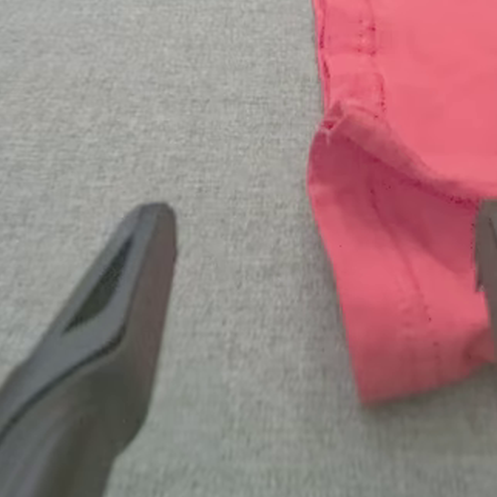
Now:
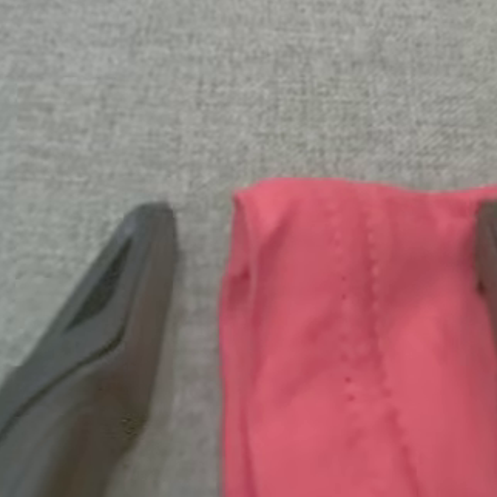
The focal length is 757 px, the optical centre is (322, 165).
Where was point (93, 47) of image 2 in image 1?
[133, 9]
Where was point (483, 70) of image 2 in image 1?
[309, 15]
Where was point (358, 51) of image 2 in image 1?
[253, 10]
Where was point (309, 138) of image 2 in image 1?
[226, 34]
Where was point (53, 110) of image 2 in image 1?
[116, 27]
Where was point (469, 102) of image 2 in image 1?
[300, 25]
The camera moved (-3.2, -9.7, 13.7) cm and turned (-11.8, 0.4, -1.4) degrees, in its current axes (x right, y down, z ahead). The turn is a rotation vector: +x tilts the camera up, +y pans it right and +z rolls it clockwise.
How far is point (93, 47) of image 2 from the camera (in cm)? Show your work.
Same point in image 1: (133, 9)
Lens distortion: small
Without the rotation = (133, 9) rotated by (11.8, -0.4, 1.4) degrees = (120, -169)
Parallax in y = -169 − 47 = -216 px
Pixels from centre = -169 − 165 = -334 px
Depth = (focal length × move down − pixels from centre × move ahead) / parallax = (757 × (-9.7) − (-334) × 13.7) / (-216) = (-7342.9 − (-4575.8)) / (-216) = -2767.1 / (-216) = 12.8 cm
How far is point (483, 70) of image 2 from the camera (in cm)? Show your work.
Same point in image 1: (309, 15)
Lens distortion: small
Without the rotation = (309, 15) rotated by (11.8, -0.4, 1.4) degrees = (309, -157)
Parallax in y = -157 − 70 = -227 px
Pixels from centre = -157 − 165 = -322 px
Depth = (focal length × move down − pixels from centre × move ahead) / parallax = (757 × (-9.7) − (-322) × 13.7) / (-227) = (-7342.9 − (-4411.4)) / (-227) = -2931.5 / (-227) = 12.9 cm
